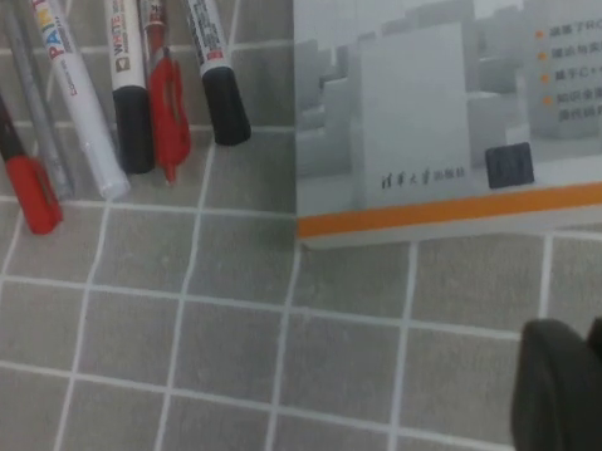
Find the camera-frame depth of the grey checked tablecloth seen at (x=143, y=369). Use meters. Maybe 0.317 m.
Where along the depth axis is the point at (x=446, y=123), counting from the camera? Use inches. Close to 10.9 in.
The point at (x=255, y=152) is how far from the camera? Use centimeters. Approximately 32.6 cm.
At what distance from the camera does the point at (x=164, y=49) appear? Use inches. 13.8 in, roughly.
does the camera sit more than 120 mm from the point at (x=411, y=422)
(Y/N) Y.
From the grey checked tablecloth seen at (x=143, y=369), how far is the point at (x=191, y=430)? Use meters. About 0.034 m apart.
